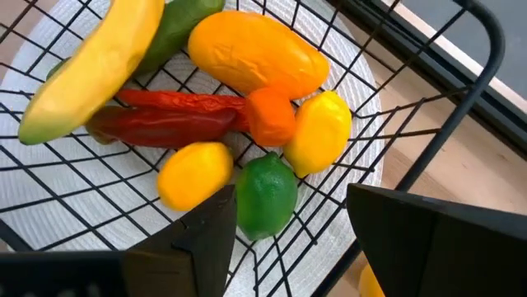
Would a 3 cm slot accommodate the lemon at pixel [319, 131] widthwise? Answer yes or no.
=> no
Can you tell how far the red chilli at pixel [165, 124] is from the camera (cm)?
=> It's 21.2 cm away.
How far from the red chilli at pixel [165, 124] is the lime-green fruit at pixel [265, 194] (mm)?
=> 98 mm or so.
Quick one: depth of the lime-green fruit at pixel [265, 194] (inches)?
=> Looks like 7.7 in.
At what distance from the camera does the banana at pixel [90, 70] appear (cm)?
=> 17.8 cm, roughly.
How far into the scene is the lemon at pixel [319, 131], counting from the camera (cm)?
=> Somewhere near 20.1 cm.
